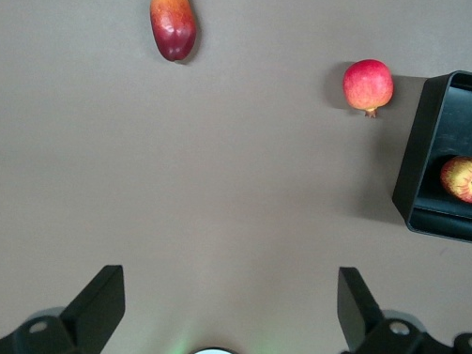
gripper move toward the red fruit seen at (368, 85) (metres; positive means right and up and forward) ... [0.179, 0.122, 0.386]
